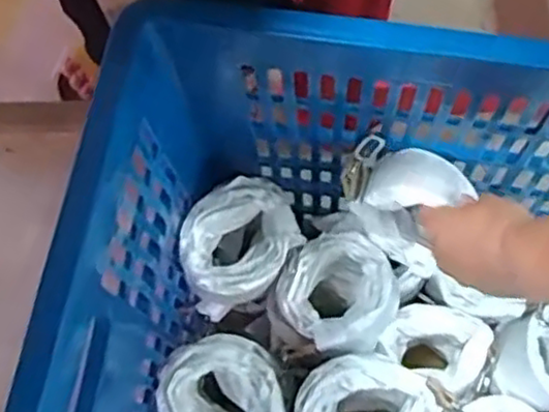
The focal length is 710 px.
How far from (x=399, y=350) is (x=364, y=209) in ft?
0.635

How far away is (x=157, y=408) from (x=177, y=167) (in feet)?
0.605

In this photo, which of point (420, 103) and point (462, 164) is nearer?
point (420, 103)

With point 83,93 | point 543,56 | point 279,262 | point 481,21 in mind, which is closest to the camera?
point 543,56

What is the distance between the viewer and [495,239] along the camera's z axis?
452 millimetres

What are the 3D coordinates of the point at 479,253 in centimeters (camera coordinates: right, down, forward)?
(13.3, 3.1, 45.7)

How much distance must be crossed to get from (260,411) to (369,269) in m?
0.144

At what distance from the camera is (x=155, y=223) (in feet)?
1.778

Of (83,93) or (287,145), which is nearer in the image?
(287,145)

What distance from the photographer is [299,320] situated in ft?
1.916

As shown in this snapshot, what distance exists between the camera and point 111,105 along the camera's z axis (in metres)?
0.417

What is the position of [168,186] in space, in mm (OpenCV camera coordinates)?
(-82, -15, 555)

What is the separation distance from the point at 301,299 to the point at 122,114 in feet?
0.808

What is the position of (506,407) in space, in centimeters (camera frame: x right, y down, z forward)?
(21.2, 18.4, 64.5)

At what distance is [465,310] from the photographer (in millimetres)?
664

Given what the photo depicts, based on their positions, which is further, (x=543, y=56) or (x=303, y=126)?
(x=303, y=126)

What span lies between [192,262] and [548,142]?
291 millimetres

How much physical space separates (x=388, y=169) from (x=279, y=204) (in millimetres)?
105

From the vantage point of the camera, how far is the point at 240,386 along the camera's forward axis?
56.5 centimetres

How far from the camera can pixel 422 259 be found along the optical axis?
0.591m

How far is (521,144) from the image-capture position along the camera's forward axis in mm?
517

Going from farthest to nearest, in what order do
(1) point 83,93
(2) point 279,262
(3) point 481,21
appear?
(3) point 481,21 > (1) point 83,93 > (2) point 279,262

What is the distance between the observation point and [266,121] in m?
0.554
